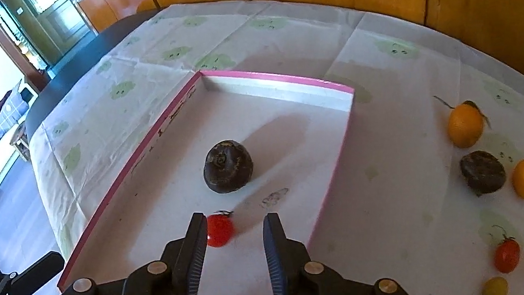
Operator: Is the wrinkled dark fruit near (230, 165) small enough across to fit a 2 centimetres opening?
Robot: no
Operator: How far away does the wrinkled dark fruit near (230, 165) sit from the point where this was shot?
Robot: 20.2 centimetres
